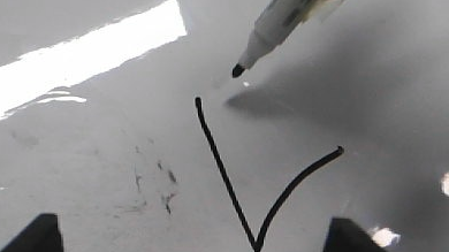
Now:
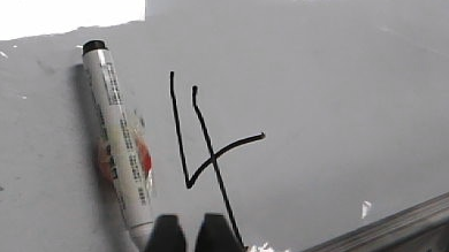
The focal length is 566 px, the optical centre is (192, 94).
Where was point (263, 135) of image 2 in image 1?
[340, 149]
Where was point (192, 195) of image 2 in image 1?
out of view
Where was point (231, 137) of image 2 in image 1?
[299, 164]
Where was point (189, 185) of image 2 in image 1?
[257, 249]
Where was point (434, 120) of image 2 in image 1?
out of view
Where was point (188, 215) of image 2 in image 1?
out of view
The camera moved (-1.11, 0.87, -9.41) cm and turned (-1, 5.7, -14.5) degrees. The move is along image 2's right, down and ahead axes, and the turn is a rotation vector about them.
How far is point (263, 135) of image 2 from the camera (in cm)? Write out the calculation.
In image 1: (340, 149)
Lens distortion: small
Corrected for the turn = (340, 149) rotated by (1, -5.7, 14.5) degrees = (265, 166)
Parallax in y = 166 - 135 = 31 px
Pixels from centre = 166 - 94 = 72 px
Depth = (focal length · move down - pixels from centre · move ahead) / parallax = (566 · 0.87 - 72 · (-9.41)) / 31 = (492.42 - (-677.52)) / 31 = 1169.94 / 31 = 37.7 cm
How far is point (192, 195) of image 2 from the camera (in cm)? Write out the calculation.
In image 1: out of view, so can't triangulate
Estimated depth ≈ 33.8 cm
